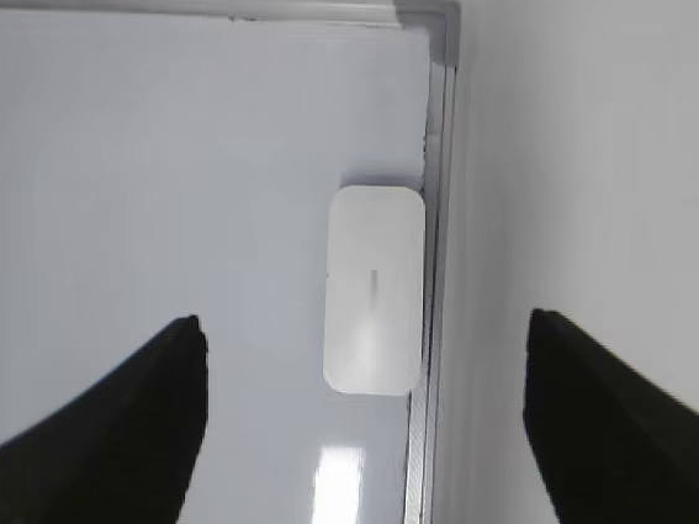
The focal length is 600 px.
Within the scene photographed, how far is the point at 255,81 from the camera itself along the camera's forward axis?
421 mm

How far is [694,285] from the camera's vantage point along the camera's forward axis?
389 mm

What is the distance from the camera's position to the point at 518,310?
399 mm

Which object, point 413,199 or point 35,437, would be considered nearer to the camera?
point 35,437

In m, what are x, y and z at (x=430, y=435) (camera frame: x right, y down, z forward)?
(0.052, 0.111, 0.395)

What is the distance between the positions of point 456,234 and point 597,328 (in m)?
0.11

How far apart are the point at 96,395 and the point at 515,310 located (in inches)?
13.46

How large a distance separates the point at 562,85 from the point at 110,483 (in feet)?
1.30

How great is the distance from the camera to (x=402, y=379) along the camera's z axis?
400 millimetres

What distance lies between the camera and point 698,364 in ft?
1.27

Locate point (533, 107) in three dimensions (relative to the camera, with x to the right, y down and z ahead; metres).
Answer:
(0.125, -0.105, 0.405)

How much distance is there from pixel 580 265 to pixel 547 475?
31.3 cm

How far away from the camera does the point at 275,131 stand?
0.42 m

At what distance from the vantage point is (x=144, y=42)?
1.413 feet

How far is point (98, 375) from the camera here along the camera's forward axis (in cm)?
42.0

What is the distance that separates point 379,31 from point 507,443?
289mm

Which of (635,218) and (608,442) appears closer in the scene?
(608,442)

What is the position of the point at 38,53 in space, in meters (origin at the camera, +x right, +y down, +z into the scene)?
(-0.223, -0.150, 0.438)

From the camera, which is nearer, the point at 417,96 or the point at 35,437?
the point at 35,437

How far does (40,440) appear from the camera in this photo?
0.08 m

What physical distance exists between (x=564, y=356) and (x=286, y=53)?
369 mm
